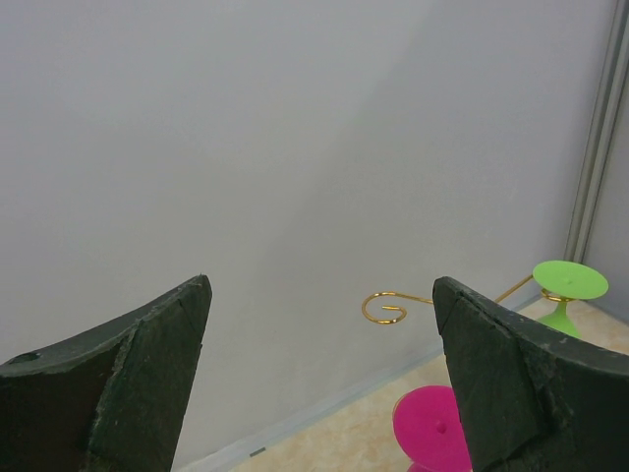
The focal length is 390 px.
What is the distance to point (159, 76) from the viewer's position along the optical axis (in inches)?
14.68

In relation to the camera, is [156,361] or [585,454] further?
[156,361]

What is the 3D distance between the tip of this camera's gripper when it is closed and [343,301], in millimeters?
465

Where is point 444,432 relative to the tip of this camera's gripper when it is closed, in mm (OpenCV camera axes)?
(97, 135, 150)

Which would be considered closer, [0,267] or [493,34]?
[0,267]

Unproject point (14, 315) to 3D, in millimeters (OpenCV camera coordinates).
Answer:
(-325, 84, 404)

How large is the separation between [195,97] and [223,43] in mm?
61

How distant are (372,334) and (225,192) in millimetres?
369

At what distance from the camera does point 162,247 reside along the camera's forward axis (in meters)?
0.446

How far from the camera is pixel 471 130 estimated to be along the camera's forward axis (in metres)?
0.579

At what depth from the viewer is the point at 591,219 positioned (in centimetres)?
76.7

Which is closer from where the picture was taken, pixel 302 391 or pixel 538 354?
pixel 538 354

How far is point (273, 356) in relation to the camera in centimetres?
58.9

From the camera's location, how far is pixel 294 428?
2.093ft

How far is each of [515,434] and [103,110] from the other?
1.344ft

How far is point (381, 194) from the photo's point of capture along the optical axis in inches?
21.76

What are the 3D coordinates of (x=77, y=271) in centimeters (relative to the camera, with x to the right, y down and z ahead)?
(-26.4, 3.9, 41.4)

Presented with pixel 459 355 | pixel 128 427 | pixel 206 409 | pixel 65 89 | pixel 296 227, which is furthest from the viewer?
pixel 206 409

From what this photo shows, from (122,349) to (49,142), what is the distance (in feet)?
1.181

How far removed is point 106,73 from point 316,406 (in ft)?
1.896

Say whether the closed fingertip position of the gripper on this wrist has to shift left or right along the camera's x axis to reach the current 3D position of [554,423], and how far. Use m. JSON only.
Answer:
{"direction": "right", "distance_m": 0.043}

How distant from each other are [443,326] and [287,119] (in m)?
0.364

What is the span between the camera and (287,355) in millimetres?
601

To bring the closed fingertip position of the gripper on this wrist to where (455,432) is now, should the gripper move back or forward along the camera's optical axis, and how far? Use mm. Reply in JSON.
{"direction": "forward", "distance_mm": 149}

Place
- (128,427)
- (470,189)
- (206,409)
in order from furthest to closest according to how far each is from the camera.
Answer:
(470,189)
(206,409)
(128,427)

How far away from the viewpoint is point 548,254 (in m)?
0.805

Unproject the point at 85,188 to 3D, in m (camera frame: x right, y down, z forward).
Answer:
(-0.237, -0.049, 0.385)
